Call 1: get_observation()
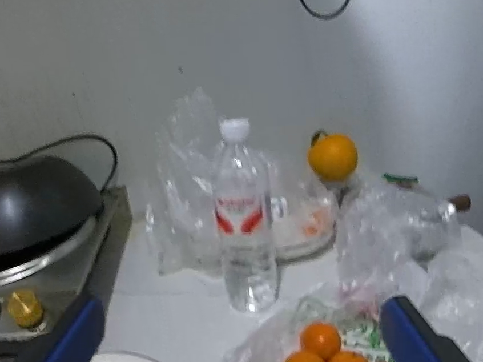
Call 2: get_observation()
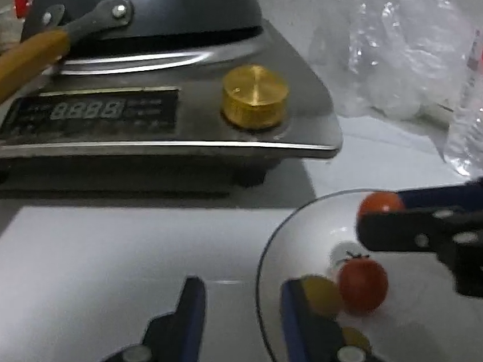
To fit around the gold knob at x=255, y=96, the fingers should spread 3.7 cm.
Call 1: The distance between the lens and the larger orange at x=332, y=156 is 62.8 cm.
